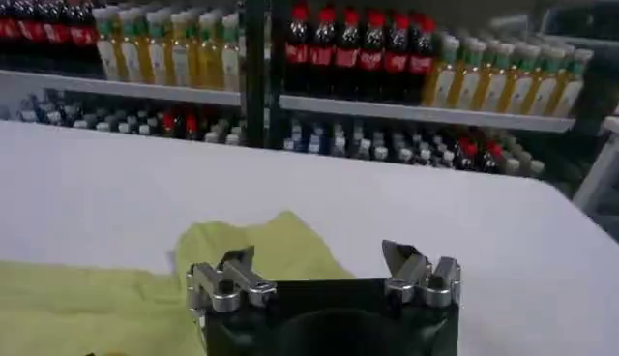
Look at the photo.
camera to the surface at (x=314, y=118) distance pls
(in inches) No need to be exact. 47
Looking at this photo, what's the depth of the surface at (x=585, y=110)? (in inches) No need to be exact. 37
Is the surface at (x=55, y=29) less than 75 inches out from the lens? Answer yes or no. Yes
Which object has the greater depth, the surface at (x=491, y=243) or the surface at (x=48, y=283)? surface at (x=491, y=243)
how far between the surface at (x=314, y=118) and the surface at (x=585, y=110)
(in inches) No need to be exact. 33
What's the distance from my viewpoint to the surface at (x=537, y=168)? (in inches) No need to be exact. 41
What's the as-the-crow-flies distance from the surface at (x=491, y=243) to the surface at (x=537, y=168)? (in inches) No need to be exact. 35
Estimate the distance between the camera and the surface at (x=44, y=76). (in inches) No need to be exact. 37
